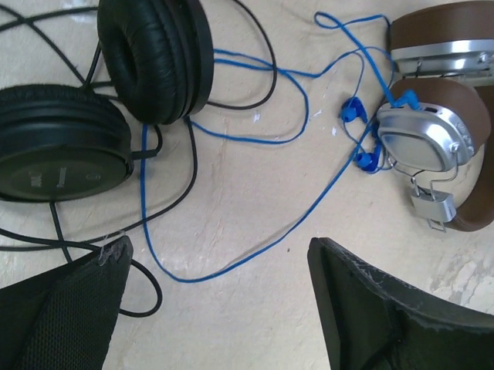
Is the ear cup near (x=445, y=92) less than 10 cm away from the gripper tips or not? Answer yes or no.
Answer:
no
